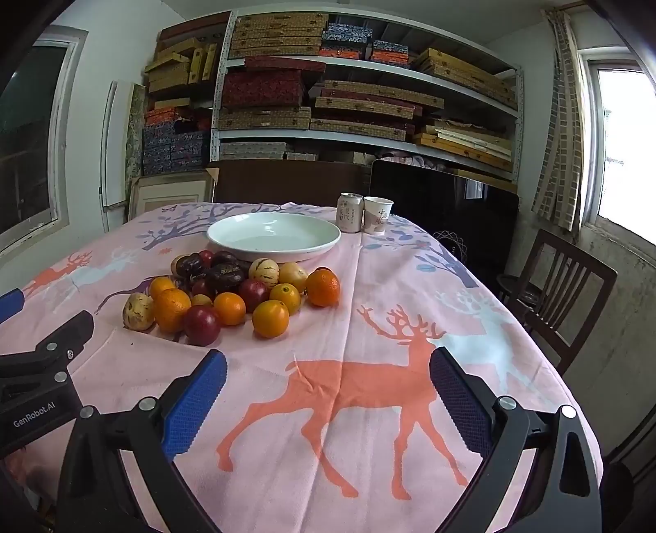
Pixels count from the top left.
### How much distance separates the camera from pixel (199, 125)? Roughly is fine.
It's 129 centimeters away.

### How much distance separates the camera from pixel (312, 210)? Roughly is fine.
It's 76 centimeters away.

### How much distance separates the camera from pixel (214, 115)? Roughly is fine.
It's 112 centimeters away.

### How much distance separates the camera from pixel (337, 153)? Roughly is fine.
It's 135 centimeters away.

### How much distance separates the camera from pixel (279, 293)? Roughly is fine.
It's 27 centimeters away.

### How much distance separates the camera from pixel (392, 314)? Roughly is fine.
It's 30 centimeters away.

